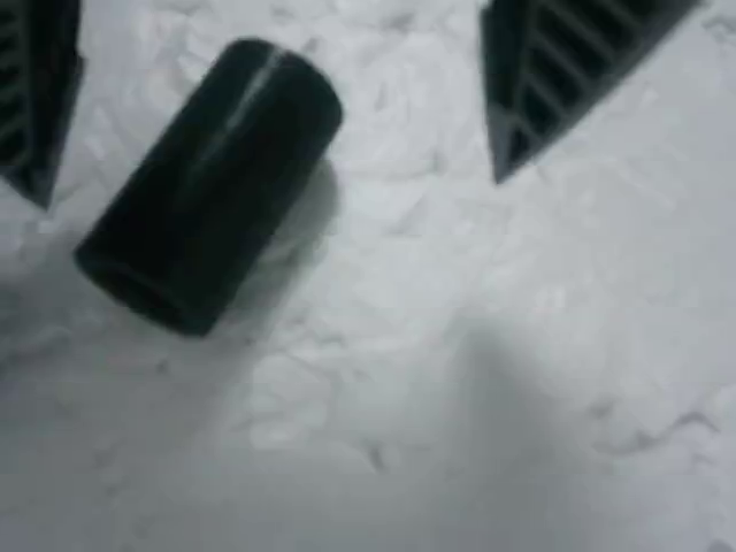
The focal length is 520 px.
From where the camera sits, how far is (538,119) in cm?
8.3

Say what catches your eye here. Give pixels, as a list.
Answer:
- black sleeve (212, 183)
